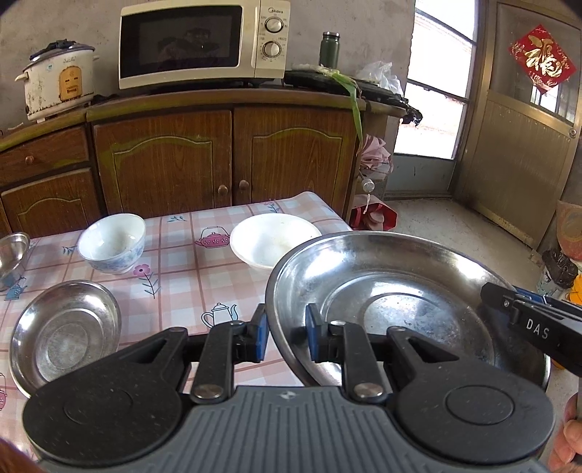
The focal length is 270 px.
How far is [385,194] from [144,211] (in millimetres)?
1502

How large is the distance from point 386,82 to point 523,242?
160.7 centimetres

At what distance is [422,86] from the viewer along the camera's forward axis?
1368 mm

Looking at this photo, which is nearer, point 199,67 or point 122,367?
point 122,367

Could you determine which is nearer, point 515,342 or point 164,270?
point 515,342

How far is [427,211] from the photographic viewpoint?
1687mm

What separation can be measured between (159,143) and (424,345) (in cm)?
69.1

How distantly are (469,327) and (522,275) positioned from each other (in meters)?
1.640

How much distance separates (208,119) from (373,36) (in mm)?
991

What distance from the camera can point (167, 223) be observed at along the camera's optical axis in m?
0.527

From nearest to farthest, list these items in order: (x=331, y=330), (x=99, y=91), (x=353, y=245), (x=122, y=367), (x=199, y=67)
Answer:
(x=122, y=367) → (x=331, y=330) → (x=353, y=245) → (x=199, y=67) → (x=99, y=91)

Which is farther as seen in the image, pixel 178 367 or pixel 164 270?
pixel 164 270

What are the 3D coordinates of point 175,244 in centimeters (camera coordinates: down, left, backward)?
(-0.7, 21.3, -47.7)

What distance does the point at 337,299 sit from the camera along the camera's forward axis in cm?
19.2

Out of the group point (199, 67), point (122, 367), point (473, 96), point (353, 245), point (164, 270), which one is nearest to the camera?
point (122, 367)

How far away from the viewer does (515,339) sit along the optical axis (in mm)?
135

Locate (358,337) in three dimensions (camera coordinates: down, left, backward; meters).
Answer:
(0.031, -0.024, -0.089)

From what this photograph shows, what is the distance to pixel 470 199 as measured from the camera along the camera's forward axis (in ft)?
5.929

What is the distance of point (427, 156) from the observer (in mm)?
1718

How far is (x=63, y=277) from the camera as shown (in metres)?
0.366

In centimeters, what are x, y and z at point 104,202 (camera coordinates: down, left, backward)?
(-12.7, 51.5, -62.3)

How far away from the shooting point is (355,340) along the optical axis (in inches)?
3.40

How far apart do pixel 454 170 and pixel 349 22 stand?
149.3 cm
